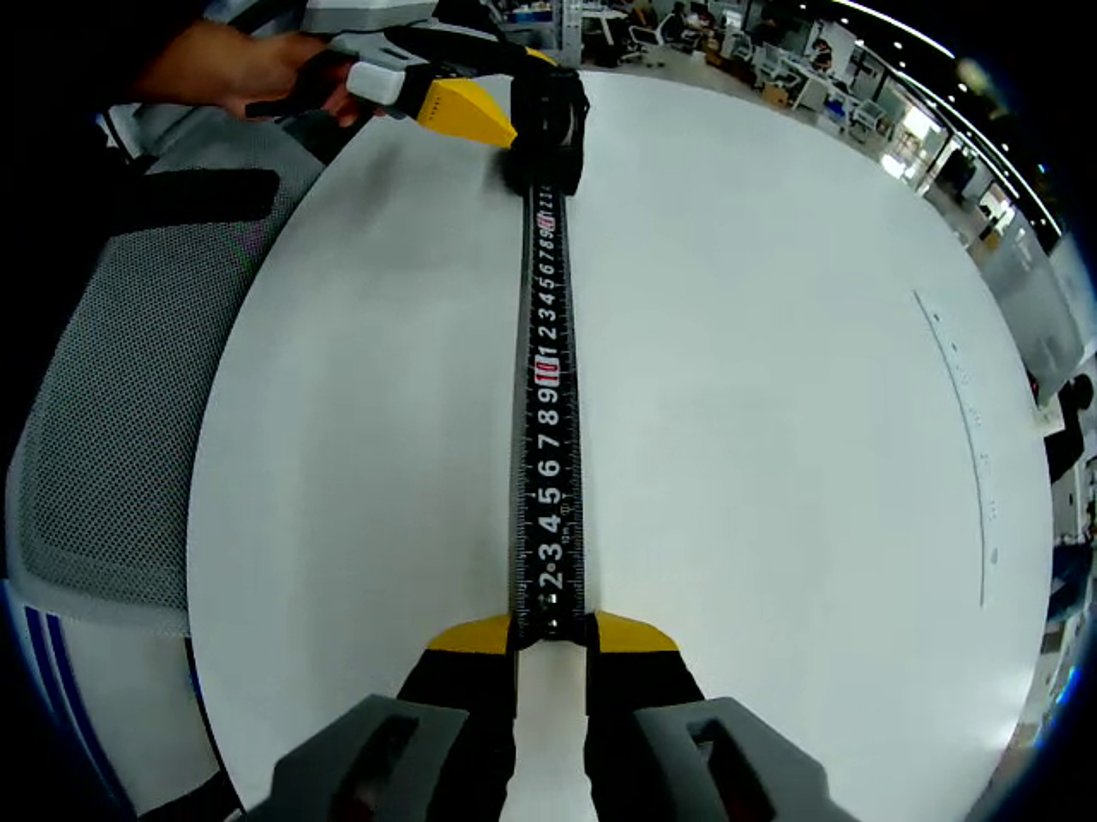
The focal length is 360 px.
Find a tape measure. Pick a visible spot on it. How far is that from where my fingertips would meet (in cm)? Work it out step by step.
Where the fingertips would meet: pixel (564, 601), depth ≈ 12.5 cm
Tape measure: pixel (545, 572), depth ≈ 11.0 cm
Ahead = object depth − fingertip depth = 11.0 − 12.5 = -1.5 cm
Right of the fingertips ≈ -0.6 cm
Down from the fingertips ≈ -1.8 cm
Straight-line distance = √(ahead² + right² + down²) = √((-1.5)² + (-0.6)² + (-1.8)²) = 2.4 cm
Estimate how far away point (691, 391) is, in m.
0.15
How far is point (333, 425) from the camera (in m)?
0.15
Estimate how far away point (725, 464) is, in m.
0.14
